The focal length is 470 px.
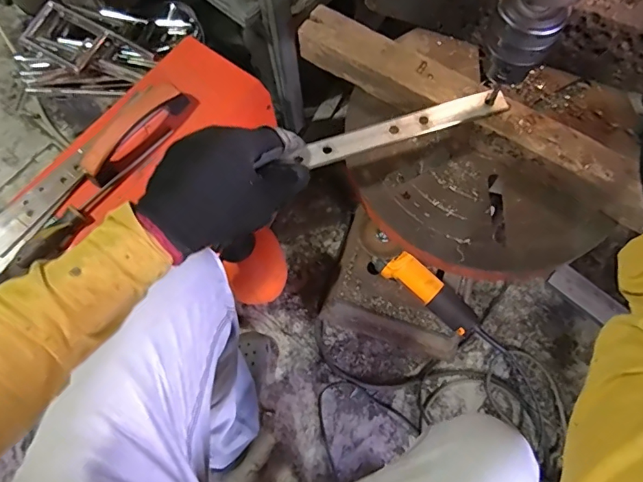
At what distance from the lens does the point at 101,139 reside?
757 millimetres

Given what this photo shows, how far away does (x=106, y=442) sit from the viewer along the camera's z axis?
464 mm

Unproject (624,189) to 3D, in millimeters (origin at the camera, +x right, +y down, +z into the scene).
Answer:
(286, -48, 439)

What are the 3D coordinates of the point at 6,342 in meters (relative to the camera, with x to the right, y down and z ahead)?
(-0.208, 0.068, 0.317)

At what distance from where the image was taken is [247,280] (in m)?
0.879

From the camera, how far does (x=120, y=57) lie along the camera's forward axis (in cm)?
103.9

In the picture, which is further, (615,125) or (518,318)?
(518,318)

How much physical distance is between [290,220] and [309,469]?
556 mm

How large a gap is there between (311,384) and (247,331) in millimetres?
177

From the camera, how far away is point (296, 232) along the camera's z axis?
1.142m

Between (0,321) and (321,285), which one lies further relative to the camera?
(321,285)

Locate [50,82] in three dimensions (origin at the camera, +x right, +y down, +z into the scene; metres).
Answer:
(-0.588, -0.344, 1.051)

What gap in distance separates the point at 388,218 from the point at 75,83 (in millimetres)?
895

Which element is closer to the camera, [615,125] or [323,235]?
[615,125]

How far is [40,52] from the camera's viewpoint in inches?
41.69

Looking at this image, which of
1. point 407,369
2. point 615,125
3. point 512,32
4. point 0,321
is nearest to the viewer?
point 0,321

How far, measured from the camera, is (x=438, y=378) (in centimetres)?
99.9

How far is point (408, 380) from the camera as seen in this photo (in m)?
0.995

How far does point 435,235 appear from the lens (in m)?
0.472

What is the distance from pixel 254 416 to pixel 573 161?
65.9cm

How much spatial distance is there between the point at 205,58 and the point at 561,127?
584 mm

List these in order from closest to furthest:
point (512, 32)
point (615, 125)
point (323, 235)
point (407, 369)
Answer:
point (512, 32), point (615, 125), point (407, 369), point (323, 235)

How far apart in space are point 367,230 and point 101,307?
59.6 cm
